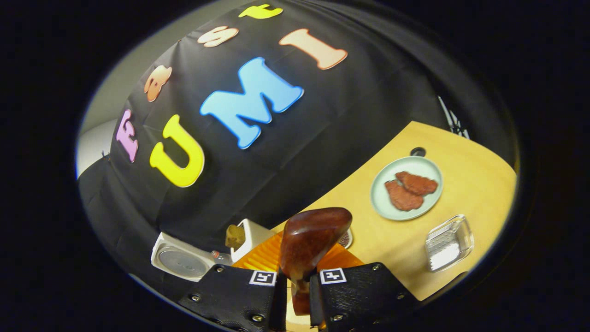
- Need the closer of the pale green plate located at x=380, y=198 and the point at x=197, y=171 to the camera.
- The pale green plate located at x=380, y=198
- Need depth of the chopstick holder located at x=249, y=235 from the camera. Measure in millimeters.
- 393 mm
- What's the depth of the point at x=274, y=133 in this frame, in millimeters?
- 536 mm
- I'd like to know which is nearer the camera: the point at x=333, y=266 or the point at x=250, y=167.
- The point at x=333, y=266
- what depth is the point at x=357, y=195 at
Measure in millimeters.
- 428 mm
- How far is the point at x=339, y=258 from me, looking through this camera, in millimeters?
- 83 mm
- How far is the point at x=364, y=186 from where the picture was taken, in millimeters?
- 433 mm
